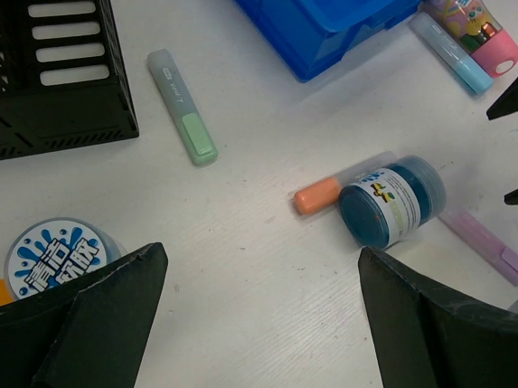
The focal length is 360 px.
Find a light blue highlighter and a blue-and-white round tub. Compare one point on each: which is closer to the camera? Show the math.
Light blue highlighter: pixel (447, 52), depth ≈ 40.5 cm
Blue-and-white round tub: pixel (54, 260), depth ≈ 22.6 cm
Depths: 22.6 < 40.5
Closer to the camera: blue-and-white round tub
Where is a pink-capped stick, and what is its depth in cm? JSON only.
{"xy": [479, 29], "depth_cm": 38.9}
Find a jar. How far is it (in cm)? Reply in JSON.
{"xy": [389, 203], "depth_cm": 28.9}
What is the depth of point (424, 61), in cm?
41.1
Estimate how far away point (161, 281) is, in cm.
14.8
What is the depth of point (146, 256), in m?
0.132
